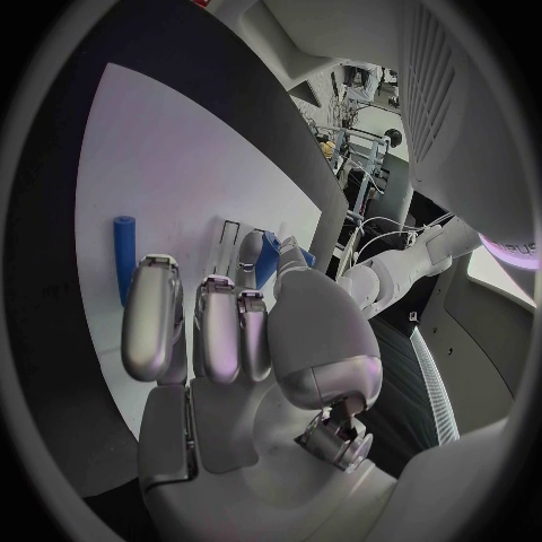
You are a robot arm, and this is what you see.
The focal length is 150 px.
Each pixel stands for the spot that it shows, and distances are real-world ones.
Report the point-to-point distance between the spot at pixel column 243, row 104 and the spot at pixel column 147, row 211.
4.3 inches
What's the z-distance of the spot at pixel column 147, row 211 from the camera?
3.3 inches
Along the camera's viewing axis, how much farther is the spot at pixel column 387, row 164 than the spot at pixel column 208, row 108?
37.5 inches
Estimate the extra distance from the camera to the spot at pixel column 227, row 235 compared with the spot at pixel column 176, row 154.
2.6 inches
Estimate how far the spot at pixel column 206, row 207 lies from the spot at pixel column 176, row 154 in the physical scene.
1.7 inches
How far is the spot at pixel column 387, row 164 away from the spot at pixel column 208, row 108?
66.0 inches
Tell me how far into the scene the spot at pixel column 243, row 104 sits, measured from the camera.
4.1 inches
